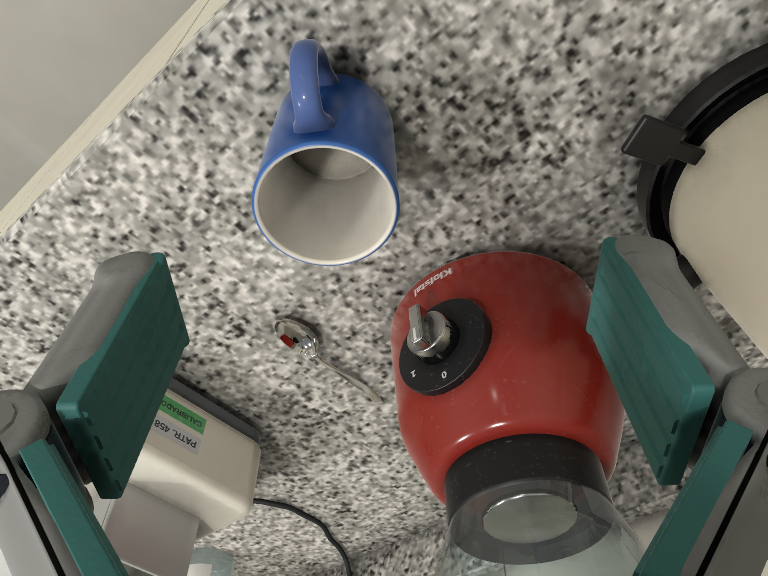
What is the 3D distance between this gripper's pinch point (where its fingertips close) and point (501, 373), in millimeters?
270

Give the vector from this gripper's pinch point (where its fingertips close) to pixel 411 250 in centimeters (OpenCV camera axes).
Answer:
(2.1, -3.0, 34.2)

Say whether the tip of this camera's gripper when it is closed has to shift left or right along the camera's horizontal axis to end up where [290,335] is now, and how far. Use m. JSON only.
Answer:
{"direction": "left", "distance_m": 0.079}

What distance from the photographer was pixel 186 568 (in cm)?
52.0

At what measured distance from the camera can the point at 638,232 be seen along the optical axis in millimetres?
469

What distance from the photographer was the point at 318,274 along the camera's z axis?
49.3cm

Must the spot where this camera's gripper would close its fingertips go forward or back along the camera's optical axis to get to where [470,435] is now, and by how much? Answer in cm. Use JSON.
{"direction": "forward", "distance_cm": 25.1}

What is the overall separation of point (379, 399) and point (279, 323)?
0.13m

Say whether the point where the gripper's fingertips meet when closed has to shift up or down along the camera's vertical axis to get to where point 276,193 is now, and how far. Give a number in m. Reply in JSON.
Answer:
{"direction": "up", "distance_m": 0.058}

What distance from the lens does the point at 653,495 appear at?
1.934 feet

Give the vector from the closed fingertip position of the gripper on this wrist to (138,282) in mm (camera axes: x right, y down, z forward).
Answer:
(-48, -3, -13)

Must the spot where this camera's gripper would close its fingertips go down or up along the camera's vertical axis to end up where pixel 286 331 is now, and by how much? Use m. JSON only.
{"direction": "down", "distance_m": 0.035}

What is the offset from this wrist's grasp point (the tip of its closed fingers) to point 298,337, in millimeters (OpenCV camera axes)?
(-73, 40, 398)

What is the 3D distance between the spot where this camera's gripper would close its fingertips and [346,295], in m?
0.37

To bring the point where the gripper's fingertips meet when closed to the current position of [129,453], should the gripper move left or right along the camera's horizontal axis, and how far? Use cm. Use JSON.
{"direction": "left", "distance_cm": 4.6}

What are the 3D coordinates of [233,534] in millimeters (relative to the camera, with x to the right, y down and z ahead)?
(-180, 295, 754)

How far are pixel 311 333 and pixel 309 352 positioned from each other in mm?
19

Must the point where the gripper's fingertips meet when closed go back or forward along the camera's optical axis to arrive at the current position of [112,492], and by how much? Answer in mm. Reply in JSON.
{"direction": "back", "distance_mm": 27}

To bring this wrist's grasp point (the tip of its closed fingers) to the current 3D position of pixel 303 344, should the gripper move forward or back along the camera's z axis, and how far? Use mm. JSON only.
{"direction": "forward", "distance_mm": 400}
